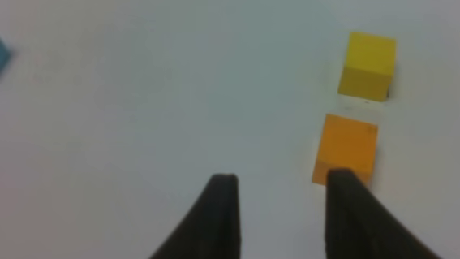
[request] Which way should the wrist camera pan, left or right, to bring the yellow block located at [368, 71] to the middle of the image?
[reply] right
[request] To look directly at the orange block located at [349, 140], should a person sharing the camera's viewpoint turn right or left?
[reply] right
